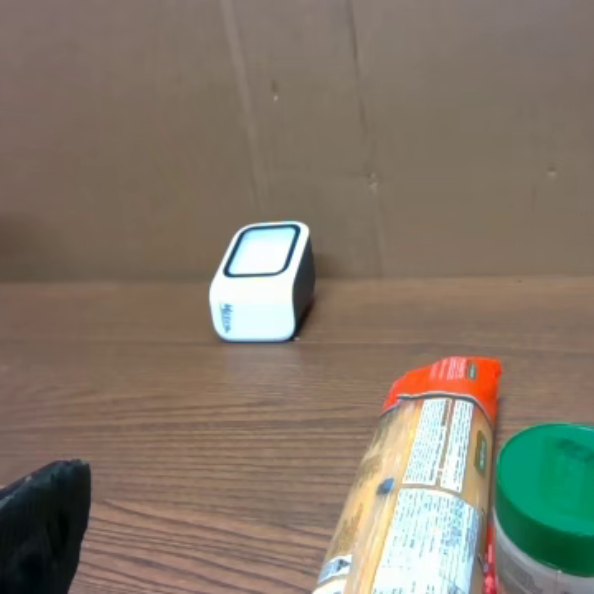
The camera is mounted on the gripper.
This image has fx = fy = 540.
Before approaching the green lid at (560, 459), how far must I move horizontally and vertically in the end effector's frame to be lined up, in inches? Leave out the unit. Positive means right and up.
[+3.7, -3.7]
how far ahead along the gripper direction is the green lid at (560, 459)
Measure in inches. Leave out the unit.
4.5
